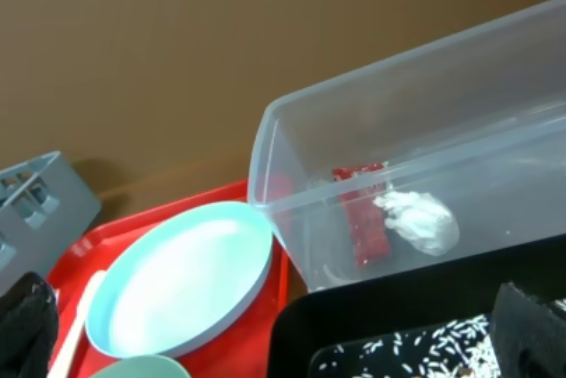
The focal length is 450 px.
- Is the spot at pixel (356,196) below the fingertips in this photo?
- no
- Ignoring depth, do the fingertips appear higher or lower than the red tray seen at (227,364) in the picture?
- higher
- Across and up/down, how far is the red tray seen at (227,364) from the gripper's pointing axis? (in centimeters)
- 3.4 cm left, then 20.9 cm down
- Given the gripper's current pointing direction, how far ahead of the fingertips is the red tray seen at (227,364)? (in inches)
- roughly 6.0 in
